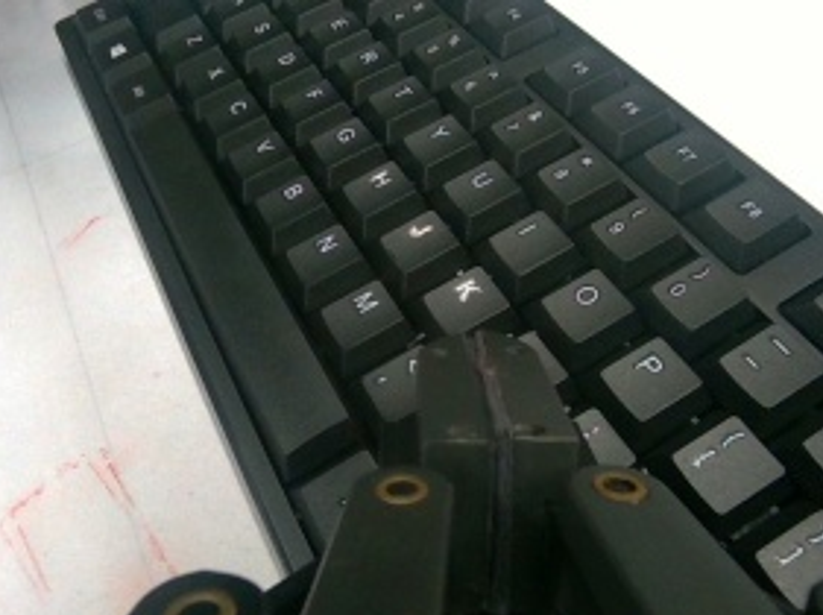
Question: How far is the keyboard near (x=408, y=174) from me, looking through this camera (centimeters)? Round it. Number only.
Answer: 15

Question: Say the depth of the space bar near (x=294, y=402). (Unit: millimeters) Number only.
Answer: 124

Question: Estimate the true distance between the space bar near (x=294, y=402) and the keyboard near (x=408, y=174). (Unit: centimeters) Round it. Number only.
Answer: 7

